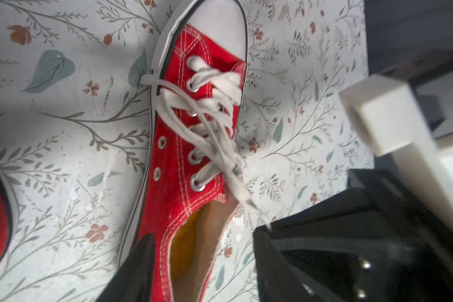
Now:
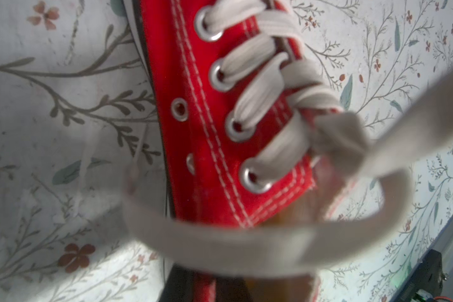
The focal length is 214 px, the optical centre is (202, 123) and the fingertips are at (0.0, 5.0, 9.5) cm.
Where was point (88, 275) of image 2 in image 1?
[102, 245]
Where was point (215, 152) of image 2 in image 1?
[180, 167]
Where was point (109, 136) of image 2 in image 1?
[121, 157]
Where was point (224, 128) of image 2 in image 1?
[187, 157]
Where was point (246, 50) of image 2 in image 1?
[205, 125]
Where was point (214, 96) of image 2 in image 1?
[185, 142]
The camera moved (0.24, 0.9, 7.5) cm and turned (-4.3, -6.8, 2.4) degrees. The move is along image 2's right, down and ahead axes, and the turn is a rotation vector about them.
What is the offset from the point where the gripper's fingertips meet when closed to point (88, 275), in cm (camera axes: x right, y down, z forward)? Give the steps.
In image 1: (102, 245)
Lens distortion: small
Without the rotation = (102, 245) rotated by (4.3, 6.8, -2.4) degrees = (139, 223)
Disparity in y = 223 - 275 = -52 px
Pixels from centre = 223 - 123 = 100 px
Depth = (focal length * move down - pixels from centre * move ahead) / disparity = (214 * 0.9 - 100 * 7.5) / (-52) = (192.6 - 750) / (-52) = -557.4 / (-52) = 10.7 cm
Right of the camera ~ -5.7 cm
Down from the camera ~ 7.1 cm
Offset = (right, down, depth) - fingertips = (-5.7, 7.1, 10.7) - (0.0, 5.0, 9.5) = (-5.7, 2.1, 1.2) cm
Would the fingertips close on that exact spot? no
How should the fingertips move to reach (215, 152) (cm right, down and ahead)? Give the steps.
In image 1: (180, 167)
Lens distortion: small
Without the rotation = (180, 167) rotated by (4.3, 6.8, -2.4) degrees = (207, 151)
Disparity in x = 207 - 215 = -8 px, too small to triangulate
Estimated depth ~ 7.8 cm
Right of the camera = (x - centre x) * depth / focal length = (215 - 202) * 7.8 / 214 = 0.5 cm
Down from the camera = (y - centre y) * depth / focal length = (152 - 123) * 7.8 / 214 = 1.1 cm
Offset = (right, down, depth) - fingertips = (0.5, 1.1, 7.8) - (0.0, 5.0, 9.5) = (0.5, -3.9, -1.7) cm
Would the fingertips close on that exact spot? no
